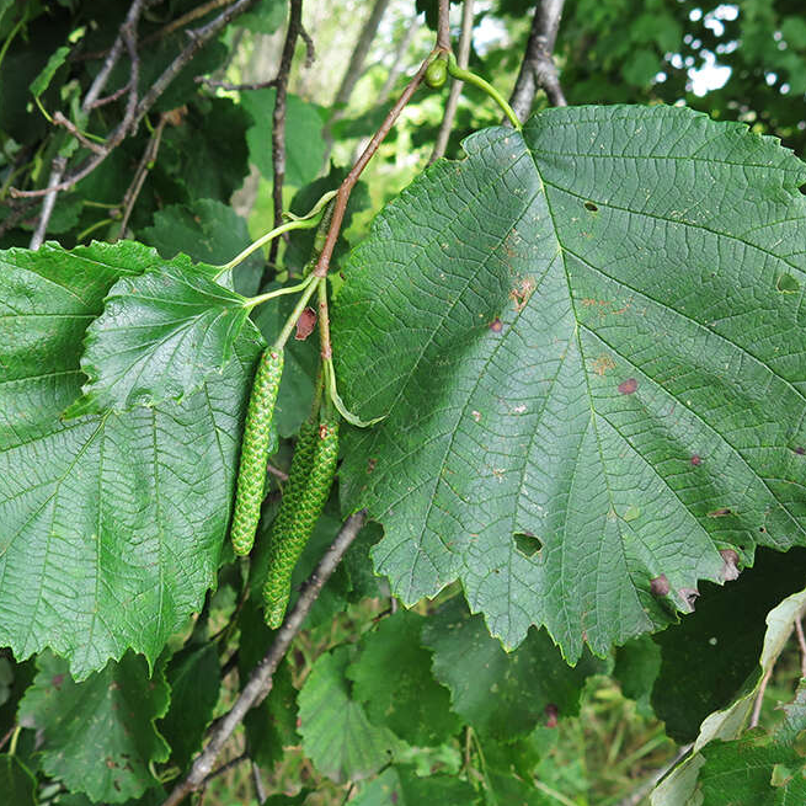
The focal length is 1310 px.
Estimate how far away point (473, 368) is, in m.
0.19
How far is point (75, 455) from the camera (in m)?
0.19
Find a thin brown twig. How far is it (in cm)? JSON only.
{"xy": [180, 64], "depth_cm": 26.2}
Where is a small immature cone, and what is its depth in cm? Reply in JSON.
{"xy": [298, 512], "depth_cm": 19.8}
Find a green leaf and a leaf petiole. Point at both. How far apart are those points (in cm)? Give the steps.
Green leaf: at (603, 367), depth ~ 18.7 cm
Leaf petiole: at (484, 87), depth ~ 19.8 cm
Difference across the image ~ 4.6 cm
Depth difference = 19.8 - 18.7 = 1.1 cm
Straight-line distance = sqrt(difference across the image**2 + depth difference**2) = sqrt(4.6**2 + 1.1**2) = 4.7 cm
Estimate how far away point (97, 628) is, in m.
0.19
